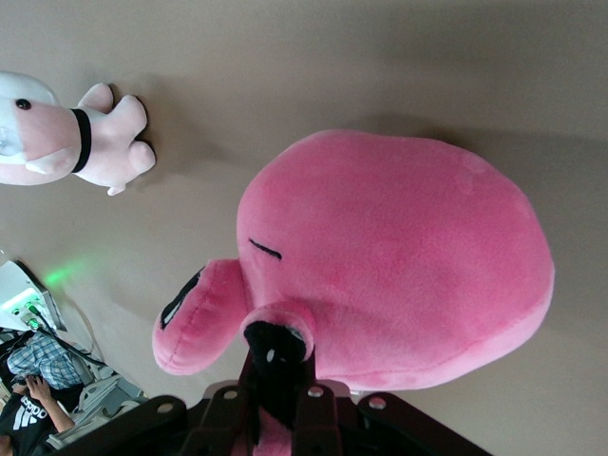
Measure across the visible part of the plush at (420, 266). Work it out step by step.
Actual span ≈ 14.7 cm
Edge pixels: (239, 250), (553, 278)
Span in the image = √((553 − 239)² + (278 − 250)²) = 315 px
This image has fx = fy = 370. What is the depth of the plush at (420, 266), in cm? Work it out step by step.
Distance from the camera = focal length × actual span ÷ span in the image = 370 × 14.7 ÷ 315 = 17.3 cm
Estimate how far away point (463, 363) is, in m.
0.16
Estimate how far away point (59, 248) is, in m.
0.80
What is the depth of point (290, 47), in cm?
31.1
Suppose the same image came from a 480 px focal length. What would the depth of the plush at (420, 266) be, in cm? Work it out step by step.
Distance from the camera = focal length × actual span ÷ span in the image = 480 × 14.7 ÷ 315 = 22.4 cm
